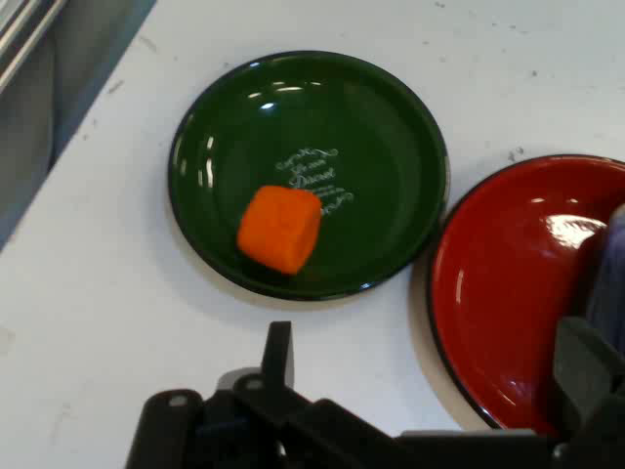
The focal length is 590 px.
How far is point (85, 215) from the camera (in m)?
0.483
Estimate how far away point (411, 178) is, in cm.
48.4
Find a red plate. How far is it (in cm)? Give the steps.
Pixel: (515, 258)
Opposite edges: (476, 409), (550, 156)
Size in pixels = √((550 − 476)² + (409 − 156)²) = 264 px
Physical size ≈ 20.5 cm
Distance = focal length × physical size / size in pixels = 590 × 20.5 / 264 = 45.8 cm
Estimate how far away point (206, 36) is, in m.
0.554
